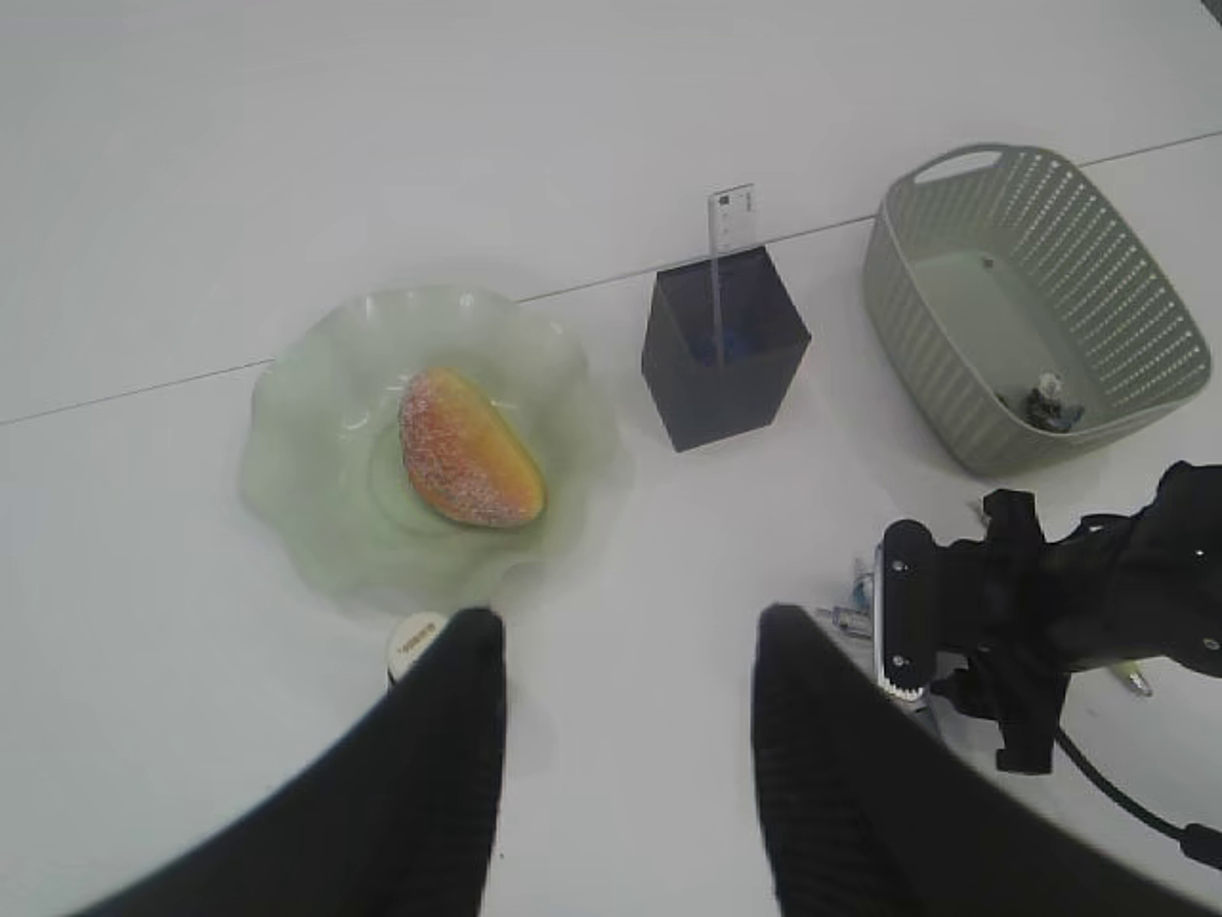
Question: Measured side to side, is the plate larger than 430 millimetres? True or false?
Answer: False

